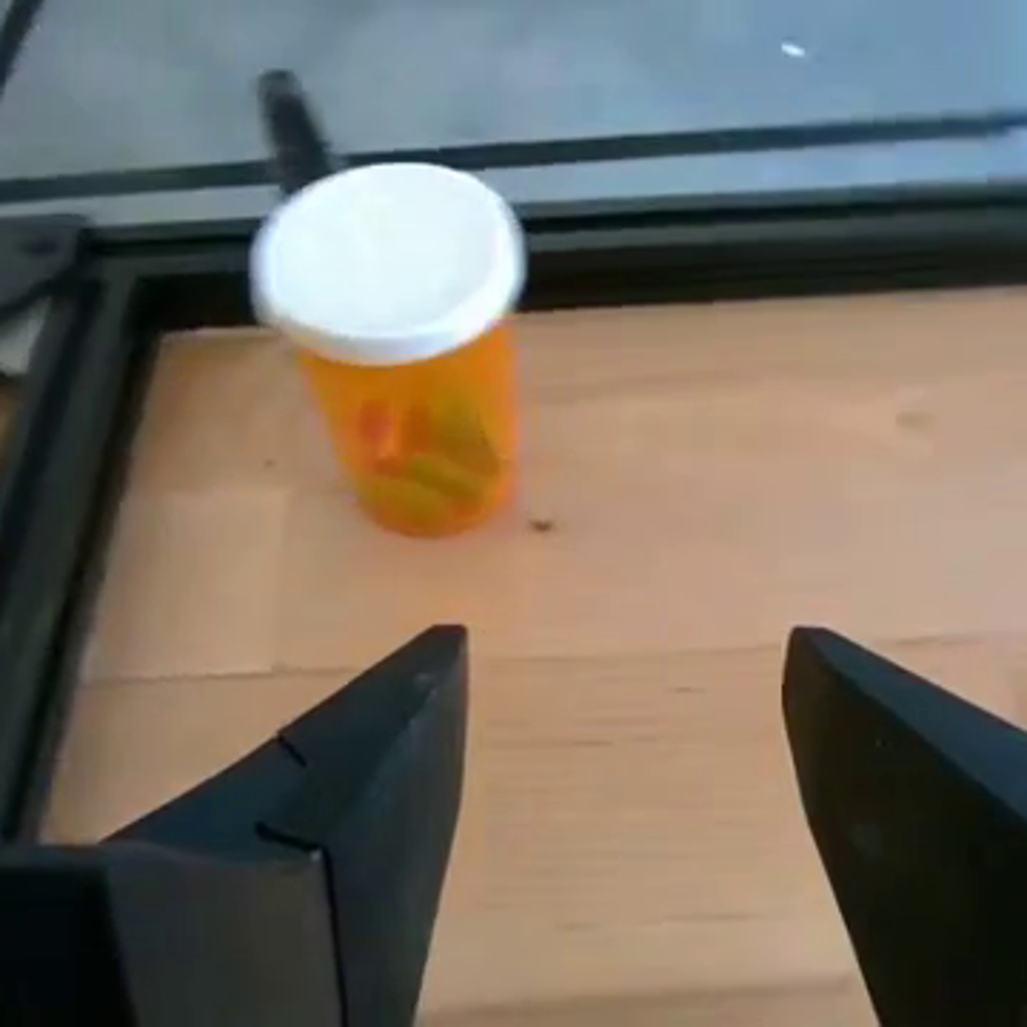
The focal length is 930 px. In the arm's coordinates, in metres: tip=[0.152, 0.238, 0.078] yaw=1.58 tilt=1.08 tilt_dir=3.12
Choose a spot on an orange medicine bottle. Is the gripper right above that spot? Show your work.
Orange medicine bottle: pixel (395, 372)
Where the gripper would land: (576, 904)
Offset right in the image ≈ -0.033 m
Offset up in the image ≈ 0.063 m
Image right, in the arm's axes = (cos(yaw), sin(yaw)) = (cos(1.58), sin(1.58)) = (-0.009, 1.000)
Image up, in the arm's axes = (-sin(yaw), cos(yaw)) = (-1.000, -0.009)
Move = offset right · image right + offset up · image up = -0.033 · (-0.009, 1.000) + 0.063 · (-1.000, -0.009) = (-0.063, -0.034) m
New position = tip + move = (0.152, 0.238) + (-0.063, -0.034) = (0.089, 0.204) m
Length of the move = √((-0.063)² + (-0.034)²) = 0.072 m
Lined up (within 0.02 m)? 0.072 ≥ 0.02, so no
